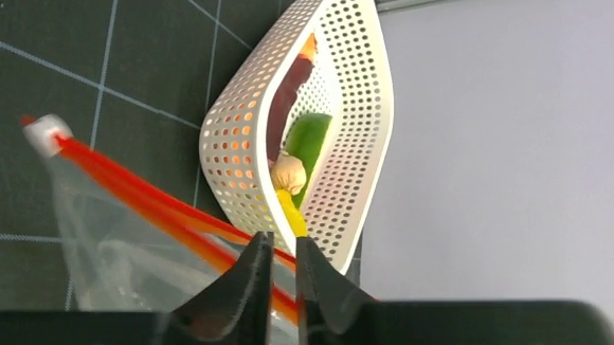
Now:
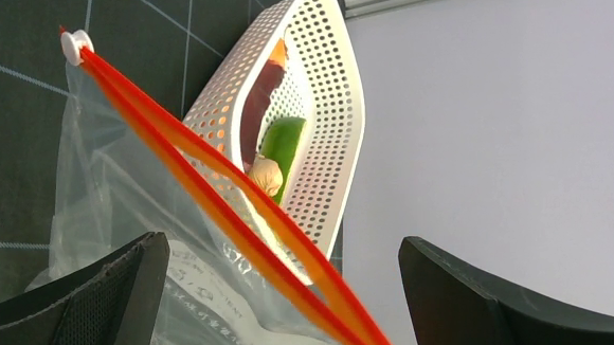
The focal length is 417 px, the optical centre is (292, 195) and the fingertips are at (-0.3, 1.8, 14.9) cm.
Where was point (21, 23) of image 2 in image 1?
[46, 8]
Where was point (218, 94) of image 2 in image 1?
[245, 88]
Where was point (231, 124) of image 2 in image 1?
[257, 121]
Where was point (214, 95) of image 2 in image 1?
[240, 89]
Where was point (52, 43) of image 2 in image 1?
[76, 31]
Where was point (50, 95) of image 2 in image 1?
[74, 84]
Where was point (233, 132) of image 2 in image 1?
[259, 130]
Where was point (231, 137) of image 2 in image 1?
[256, 134]
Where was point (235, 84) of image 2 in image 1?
[263, 78]
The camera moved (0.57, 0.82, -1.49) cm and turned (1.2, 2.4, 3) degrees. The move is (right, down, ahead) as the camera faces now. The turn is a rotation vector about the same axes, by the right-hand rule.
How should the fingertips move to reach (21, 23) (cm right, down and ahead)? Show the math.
Match in image 1: (46, 8)
Lens distortion: small
Corrected for the turn = (46, 8) rotated by (-1.2, -2.4, -3) degrees = (15, 27)
Parallax in x = 15 − 21 = -6 px, too small to triangulate
Depth ≈ 26.5 cm
Right of the camera ≈ -17.4 cm
Down from the camera ≈ -11.1 cm
From the fingertips = (right, down, depth) − fingertips = (-17.4, -11.1, 26.5) − (-0.3, 1.8, 14.9) = (-17.1, -12.9, 11.6) cm
Would closing now pinch that exact spot? no
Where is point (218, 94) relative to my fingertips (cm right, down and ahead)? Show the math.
Match in image 1: (245, 88)
Lens distortion: small
Corrected for the turn = (245, 88) rotated by (-1.2, -2.4, -3) degrees = (222, 100)
Parallax in y = 100 − 94 = 6 px, too small to triangulate
Depth ≈ 37.7 cm
Right of the camera = (x − centre x) × depth ÷ focal length = (218 − 292) × 37.7 ÷ 417 = -6.7 cm
Down from the camera = (y − centre y) × depth ÷ focal length = (94 − 195) × 37.7 ÷ 417 = -9.1 cm
From the fingertips = (right, down, depth) − fingertips = (-6.7, -9.1, 37.7) − (-0.3, 1.8, 14.9) = (-6.4, -10.9, 22.8) cm
Would closing now pinch that exact spot? no
